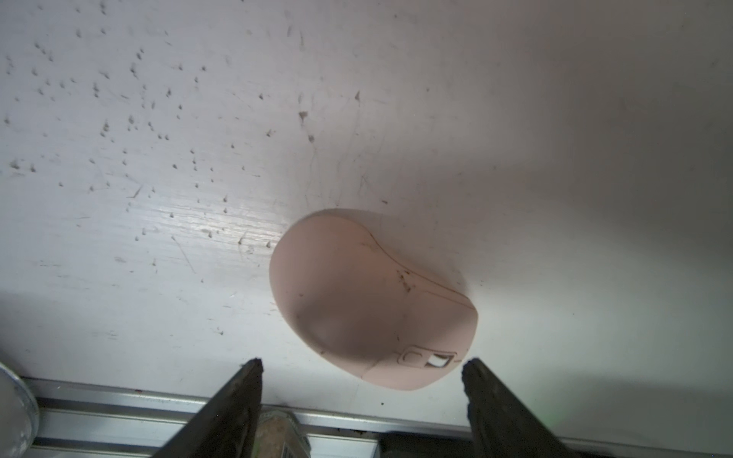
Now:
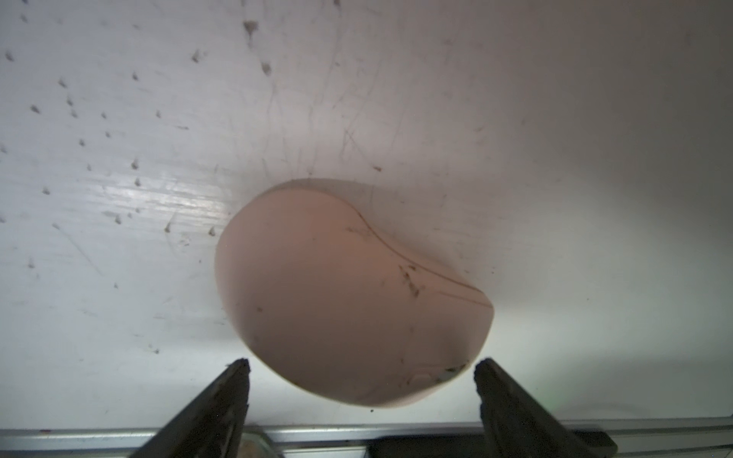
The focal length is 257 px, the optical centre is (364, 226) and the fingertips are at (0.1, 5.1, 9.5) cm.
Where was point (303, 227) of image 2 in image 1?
[331, 242]
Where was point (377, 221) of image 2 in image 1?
[384, 239]
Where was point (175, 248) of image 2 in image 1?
[243, 256]
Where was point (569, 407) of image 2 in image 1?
[570, 424]
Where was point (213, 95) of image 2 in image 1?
[277, 156]
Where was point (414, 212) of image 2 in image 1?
[413, 233]
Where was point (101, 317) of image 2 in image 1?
[189, 303]
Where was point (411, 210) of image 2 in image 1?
[411, 232]
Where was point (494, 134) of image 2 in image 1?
[472, 177]
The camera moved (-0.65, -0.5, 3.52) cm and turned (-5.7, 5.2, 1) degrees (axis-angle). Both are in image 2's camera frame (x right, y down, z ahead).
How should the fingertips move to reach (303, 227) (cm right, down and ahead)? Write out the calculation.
In image 1: (331, 242)
Lens distortion: small, but non-square pixels can throw off triangulation
Depth by eye ≈ 8.8 cm
Right of the camera = (x − centre x) × depth ÷ focal length = (303 − 364) × 8.8 ÷ 257 = -2.1 cm
Down from the camera = (y − centre y) × depth ÷ focal length = (227 − 226) × 8.8 ÷ 257 = 0.0 cm
Offset = (right, down, depth) − fingertips = (-2.1, 0.0, 8.8) − (0.1, 5.1, 9.5) = (-2.2, -5.1, -0.7) cm
Between the fingers? no
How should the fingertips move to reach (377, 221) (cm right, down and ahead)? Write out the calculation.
In image 1: (384, 239)
Lens distortion: small
Without the rotation = (384, 239) rotated by (5.7, -5.2, -1) degrees = (361, 213)
Disparity in x = 361 − 377 = -16 px
Pixels from centre = 361 − 364 = -3 px
Depth = (focal length × move right − pixels from centre × move ahead) ÷ disparity = (257 × (-0.65) − (-3) × 3.52) ÷ (-16) = (-167.05 − (-10.56)) ÷ (-16) = -156.49 ÷ (-16) = 9.8 cm
Right of the camera = (x − centre x) × depth ÷ focal length = (377 − 364) × 9.8 ÷ 257 = 0.5 cm
Down from the camera = (y − centre y) × depth ÷ focal length = (221 − 226) × 9.8 ÷ 257 = -0.2 cm
Offset = (right, down, depth) − fingertips = (0.5, -0.2, 9.8) − (0.1, 5.1, 9.5) = (0.4, -5.3, 0.3) cm
Between the fingers? no
